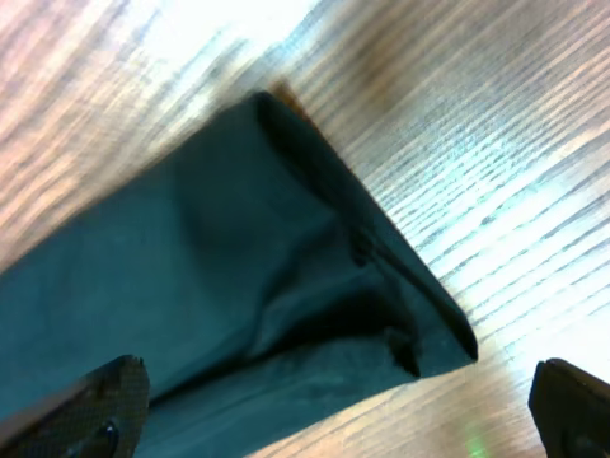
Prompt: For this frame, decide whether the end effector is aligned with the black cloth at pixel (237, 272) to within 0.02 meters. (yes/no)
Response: No.

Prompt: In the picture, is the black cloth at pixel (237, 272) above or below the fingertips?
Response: In the picture, the black cloth at pixel (237, 272) is above the fingertips.

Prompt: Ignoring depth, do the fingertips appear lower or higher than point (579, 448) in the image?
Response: The fingertips are higher in the image.

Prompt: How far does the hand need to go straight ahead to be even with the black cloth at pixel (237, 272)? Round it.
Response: Moving straight along its axis, the tool tip reaches the level of the black cloth at pixel (237, 272) after 0.08 meters.

